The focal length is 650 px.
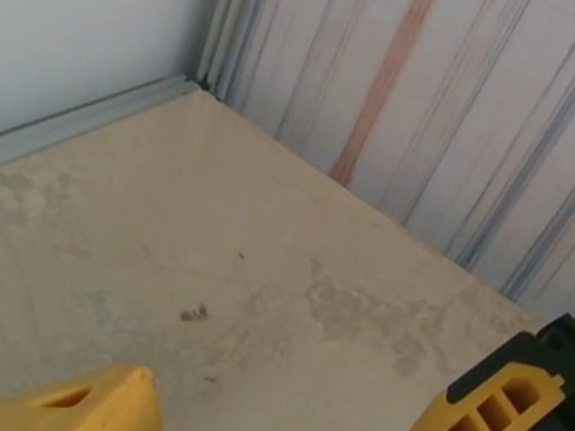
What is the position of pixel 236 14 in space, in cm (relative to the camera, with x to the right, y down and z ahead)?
(-7.4, -29.7, 95.3)

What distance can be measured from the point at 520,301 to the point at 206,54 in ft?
1.959

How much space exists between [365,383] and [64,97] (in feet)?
1.786

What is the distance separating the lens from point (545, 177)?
2.645 ft

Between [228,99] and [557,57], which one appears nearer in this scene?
[557,57]

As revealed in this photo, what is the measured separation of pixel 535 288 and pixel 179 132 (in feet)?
1.725

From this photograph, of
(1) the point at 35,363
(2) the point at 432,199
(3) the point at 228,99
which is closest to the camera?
(1) the point at 35,363

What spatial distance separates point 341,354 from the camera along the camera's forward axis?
0.680 meters

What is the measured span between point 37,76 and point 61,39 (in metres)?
0.054

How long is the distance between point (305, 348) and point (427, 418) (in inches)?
17.97

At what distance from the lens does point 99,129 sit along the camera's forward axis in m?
0.827

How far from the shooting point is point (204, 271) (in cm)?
70.9

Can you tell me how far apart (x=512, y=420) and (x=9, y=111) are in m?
0.768

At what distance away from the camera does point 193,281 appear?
69.3 cm

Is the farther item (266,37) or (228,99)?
(228,99)

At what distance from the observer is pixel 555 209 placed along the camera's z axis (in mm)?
816

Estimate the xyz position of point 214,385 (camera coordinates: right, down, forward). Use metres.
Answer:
(-0.062, 0.150, 0.612)

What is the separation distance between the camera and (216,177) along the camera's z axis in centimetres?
82.9

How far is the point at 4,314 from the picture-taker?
23.69 inches

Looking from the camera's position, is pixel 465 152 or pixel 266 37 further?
pixel 266 37

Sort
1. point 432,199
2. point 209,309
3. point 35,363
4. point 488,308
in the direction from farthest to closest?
point 432,199 → point 488,308 → point 209,309 → point 35,363

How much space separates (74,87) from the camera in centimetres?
89.7

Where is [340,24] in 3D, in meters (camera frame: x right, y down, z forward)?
(0.072, -0.263, 0.877)
